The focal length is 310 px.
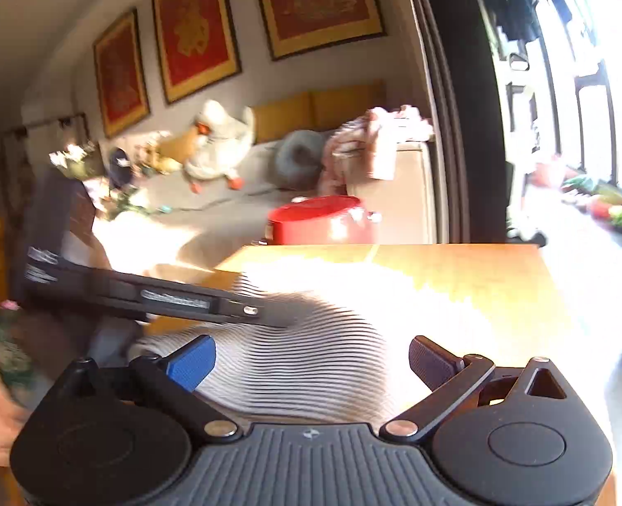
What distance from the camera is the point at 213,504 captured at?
3.4cm

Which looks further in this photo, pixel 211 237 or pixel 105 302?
pixel 211 237

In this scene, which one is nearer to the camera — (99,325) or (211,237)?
(99,325)

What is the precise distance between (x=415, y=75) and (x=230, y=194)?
3.918 feet

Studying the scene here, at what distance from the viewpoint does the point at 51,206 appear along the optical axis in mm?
127

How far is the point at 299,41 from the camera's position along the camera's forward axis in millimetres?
1486

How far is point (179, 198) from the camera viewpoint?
189.7 centimetres

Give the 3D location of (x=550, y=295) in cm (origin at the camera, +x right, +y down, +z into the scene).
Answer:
(27.3, 4.6, 26.9)

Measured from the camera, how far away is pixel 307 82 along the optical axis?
1580mm

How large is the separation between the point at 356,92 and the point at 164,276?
1.350m

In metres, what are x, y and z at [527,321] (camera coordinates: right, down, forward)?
(0.217, 0.066, 0.246)

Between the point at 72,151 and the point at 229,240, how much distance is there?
2.469 metres

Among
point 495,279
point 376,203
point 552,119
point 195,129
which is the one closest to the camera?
point 495,279

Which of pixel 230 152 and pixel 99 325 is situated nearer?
pixel 99 325

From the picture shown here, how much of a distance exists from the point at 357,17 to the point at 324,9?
204 millimetres

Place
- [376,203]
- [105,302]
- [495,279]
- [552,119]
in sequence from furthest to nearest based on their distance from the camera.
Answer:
[552,119], [376,203], [495,279], [105,302]

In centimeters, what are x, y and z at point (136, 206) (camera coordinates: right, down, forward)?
(-123.2, -33.9, 190.9)

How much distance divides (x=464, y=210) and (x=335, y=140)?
0.526 m

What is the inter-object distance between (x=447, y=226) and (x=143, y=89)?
7.880ft

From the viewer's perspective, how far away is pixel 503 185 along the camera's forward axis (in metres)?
1.182

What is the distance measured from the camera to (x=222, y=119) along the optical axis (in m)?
1.785

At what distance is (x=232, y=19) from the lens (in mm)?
1535

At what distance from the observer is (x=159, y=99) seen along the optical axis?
1949 millimetres
